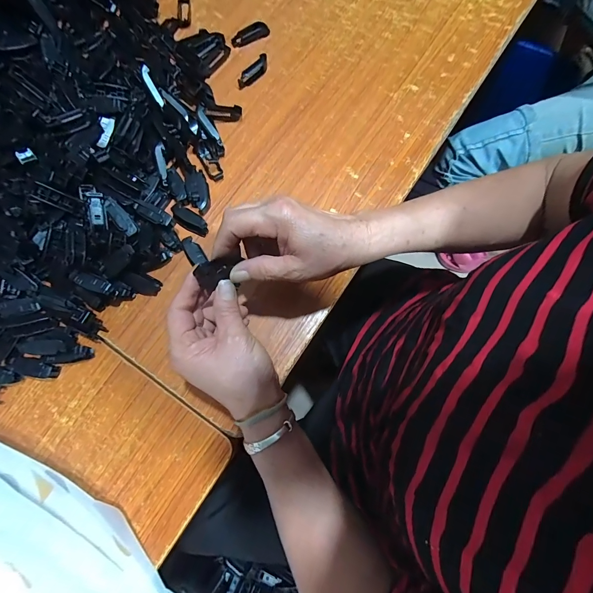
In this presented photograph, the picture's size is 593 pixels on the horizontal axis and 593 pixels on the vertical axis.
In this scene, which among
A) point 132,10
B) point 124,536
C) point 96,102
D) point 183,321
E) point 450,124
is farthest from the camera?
point 132,10

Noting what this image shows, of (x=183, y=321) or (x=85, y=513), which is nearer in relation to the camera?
(x=183, y=321)

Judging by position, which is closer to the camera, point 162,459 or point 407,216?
point 407,216

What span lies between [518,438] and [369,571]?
0.165 m

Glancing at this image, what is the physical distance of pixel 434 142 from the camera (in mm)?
405

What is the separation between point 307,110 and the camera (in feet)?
1.382

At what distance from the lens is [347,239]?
0.864 ft

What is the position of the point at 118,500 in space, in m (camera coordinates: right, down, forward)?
(-0.179, 0.206, 0.316)

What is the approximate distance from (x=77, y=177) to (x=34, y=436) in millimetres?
282

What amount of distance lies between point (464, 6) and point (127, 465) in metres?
0.734

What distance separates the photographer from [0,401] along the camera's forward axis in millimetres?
339

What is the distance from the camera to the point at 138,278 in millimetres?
355

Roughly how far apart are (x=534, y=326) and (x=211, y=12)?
1.920 ft

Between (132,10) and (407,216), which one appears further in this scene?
(132,10)

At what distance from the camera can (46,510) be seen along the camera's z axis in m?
0.306

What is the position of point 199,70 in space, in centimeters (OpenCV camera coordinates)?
(-13.0, -30.1, 41.8)

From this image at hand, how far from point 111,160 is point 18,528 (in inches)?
14.86

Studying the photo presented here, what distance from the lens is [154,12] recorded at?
0.453 metres

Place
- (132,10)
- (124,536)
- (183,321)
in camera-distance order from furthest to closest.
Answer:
(132,10)
(124,536)
(183,321)

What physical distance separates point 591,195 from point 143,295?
0.427 meters

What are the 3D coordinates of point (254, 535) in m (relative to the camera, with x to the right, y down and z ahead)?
(-0.058, 0.328, 0.430)

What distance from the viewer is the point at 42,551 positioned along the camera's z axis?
279 mm

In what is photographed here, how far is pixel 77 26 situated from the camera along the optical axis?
43.6cm
